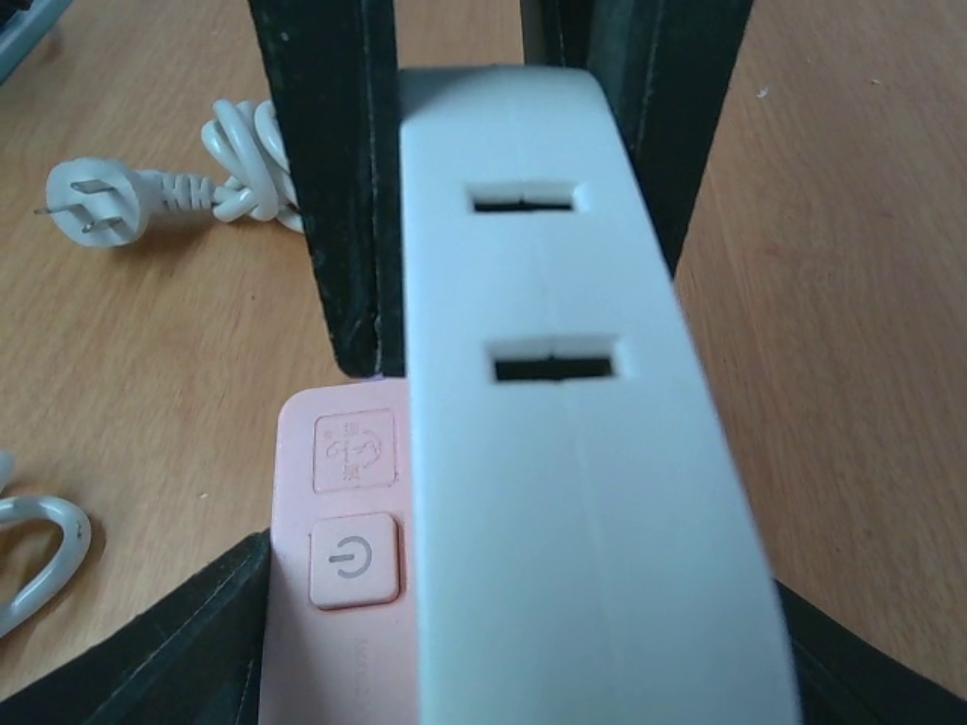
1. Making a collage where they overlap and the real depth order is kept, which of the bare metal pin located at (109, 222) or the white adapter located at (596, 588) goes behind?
the bare metal pin
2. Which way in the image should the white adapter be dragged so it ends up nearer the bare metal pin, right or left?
left
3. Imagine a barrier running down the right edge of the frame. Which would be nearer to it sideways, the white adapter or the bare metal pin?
the white adapter
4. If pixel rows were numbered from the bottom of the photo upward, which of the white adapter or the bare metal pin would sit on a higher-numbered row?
the bare metal pin
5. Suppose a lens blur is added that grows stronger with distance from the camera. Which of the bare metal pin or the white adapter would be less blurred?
the white adapter
